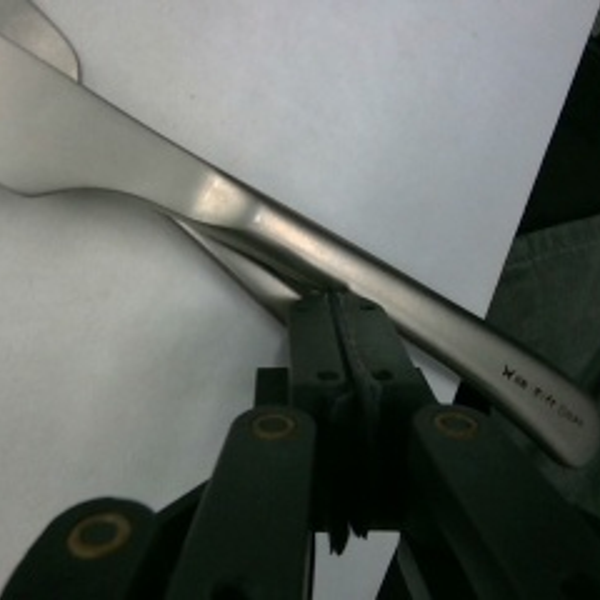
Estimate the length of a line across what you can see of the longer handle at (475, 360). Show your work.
Real size ≈ 8.1 cm
Edge pixels: (248, 213), (598, 441)
Apparent size = sqrt((598 - 248)^2 + (441 - 213)^2) = 418 px
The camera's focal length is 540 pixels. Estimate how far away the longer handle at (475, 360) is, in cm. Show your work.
Distance from the camera = focal length * real size / apparent size = 540 * 8.1 / 418 = 10.5 cm
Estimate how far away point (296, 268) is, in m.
0.094
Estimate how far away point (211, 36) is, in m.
0.110
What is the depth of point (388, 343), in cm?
8.1
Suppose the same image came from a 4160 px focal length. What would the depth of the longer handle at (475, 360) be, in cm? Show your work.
Distance from the camera = focal length * real size / apparent size = 4160 * 8.1 / 418 = 80.6 cm
